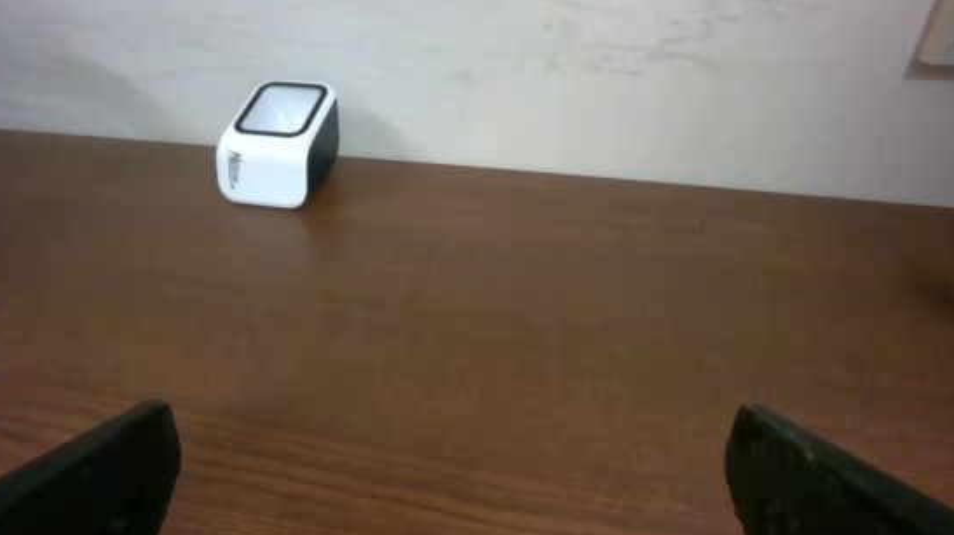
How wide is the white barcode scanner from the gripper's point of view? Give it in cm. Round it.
12
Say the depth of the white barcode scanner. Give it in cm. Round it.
51
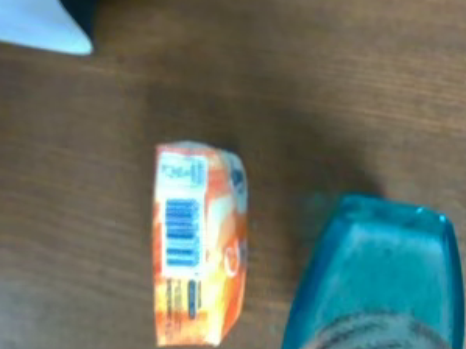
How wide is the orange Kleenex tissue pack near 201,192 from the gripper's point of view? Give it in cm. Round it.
4
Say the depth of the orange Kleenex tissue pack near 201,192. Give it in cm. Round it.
18
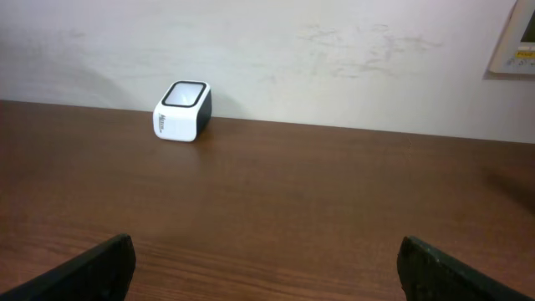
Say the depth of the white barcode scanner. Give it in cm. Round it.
51
